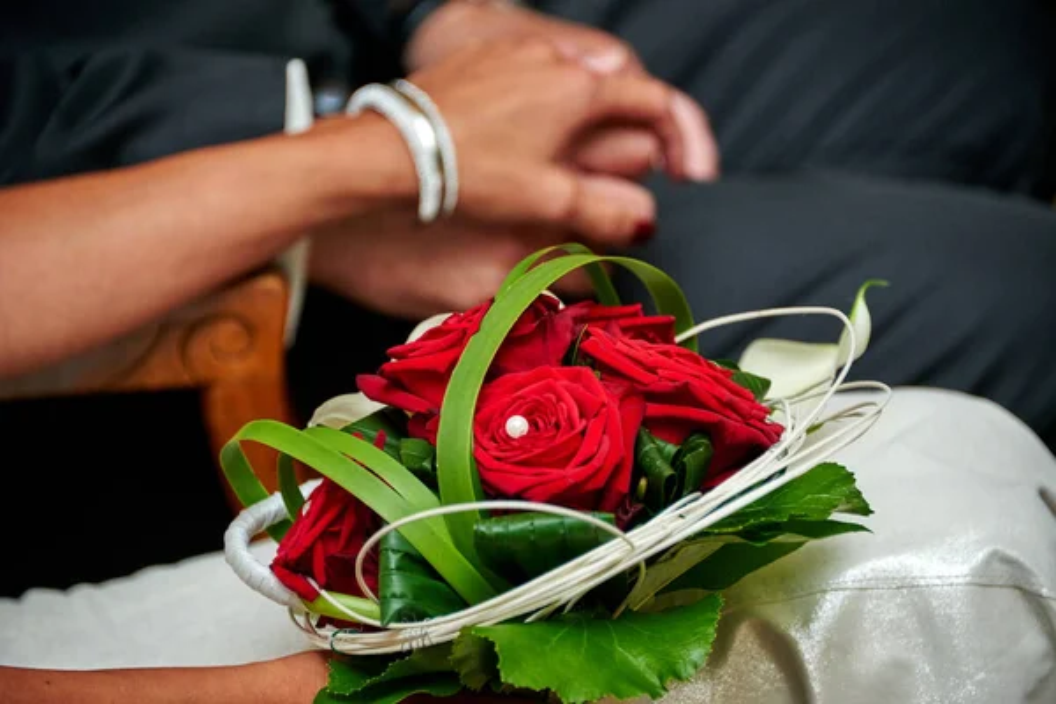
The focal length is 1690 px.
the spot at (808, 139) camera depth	110 centimetres
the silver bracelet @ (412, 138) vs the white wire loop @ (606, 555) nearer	the white wire loop
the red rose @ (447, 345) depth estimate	58 centimetres
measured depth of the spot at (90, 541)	99 centimetres
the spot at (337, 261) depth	88 centimetres
